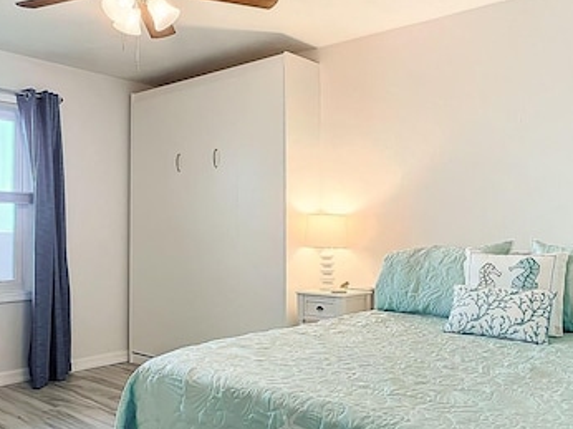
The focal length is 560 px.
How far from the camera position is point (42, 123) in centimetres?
395

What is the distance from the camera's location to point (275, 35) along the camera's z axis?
373cm

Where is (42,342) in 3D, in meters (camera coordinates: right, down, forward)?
(-1.72, 0.90, 3.79)

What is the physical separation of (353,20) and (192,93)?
4.38 feet

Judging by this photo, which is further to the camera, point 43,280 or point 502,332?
point 43,280

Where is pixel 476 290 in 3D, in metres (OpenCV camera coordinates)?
(0.81, 0.33, 2.54)

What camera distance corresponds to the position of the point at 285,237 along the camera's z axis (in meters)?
3.67

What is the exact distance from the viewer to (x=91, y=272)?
4.37m

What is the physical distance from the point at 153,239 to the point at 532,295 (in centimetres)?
291

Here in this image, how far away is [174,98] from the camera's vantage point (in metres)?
4.33

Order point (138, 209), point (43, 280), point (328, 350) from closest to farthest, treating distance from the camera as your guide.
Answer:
point (328, 350) → point (43, 280) → point (138, 209)

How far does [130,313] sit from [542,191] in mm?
3177

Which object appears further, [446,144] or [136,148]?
[136,148]

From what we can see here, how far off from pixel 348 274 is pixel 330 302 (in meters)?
0.44

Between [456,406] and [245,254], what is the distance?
2538mm

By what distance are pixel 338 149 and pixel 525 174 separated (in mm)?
1188

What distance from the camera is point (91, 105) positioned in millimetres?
4416

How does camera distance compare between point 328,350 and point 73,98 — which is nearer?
point 328,350

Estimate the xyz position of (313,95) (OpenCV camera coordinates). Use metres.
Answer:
(0.18, -0.82, 3.97)

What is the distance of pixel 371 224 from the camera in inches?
147

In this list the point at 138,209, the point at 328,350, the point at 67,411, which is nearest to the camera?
the point at 328,350

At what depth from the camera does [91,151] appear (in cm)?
440

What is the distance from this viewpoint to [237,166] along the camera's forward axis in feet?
12.9
